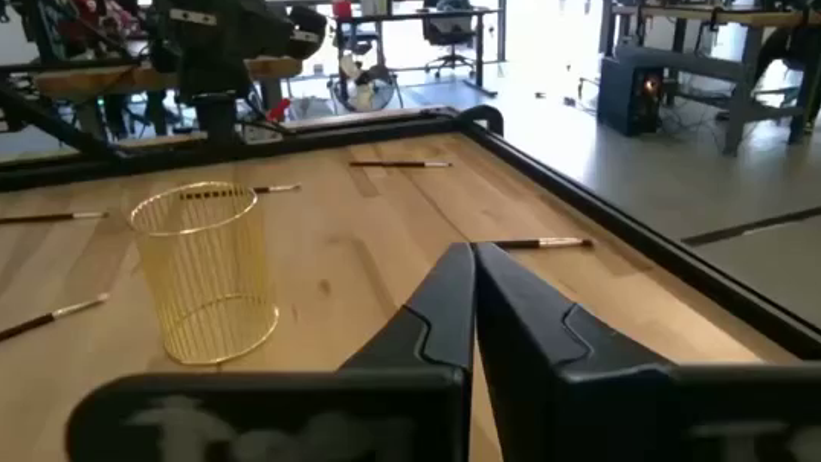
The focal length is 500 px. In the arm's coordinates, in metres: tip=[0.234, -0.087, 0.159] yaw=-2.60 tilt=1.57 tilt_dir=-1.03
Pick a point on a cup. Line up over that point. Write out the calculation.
Cup: at (208, 261)
Spot straight below the gripper: below the image
Offset right in the image ≈ -0.157 m
Offset up in the image ≈ 0.177 m
Image right, in the arm's axes = (cos(yaw), sin(yaw)) = (cos(-2.60), sin(-2.60)) = (-0.857, -0.516)
Image up, in the arm's axes = (-sin(yaw), cos(yaw)) = (0.516, -0.857)
Move = offset right × image right + offset up × image up = -0.157 × (-0.857, -0.516) + 0.177 × (0.516, -0.857) = (0.226, -0.071) m
Target = tip + move = (0.234, -0.087) + (0.226, -0.071) = (0.460, -0.158) m
Length of the move = √(0.226² + (-0.071)²) = 0.237 m
Lined up before the move (within 0.02 m)? 0.237 ≥ 0.02, so no
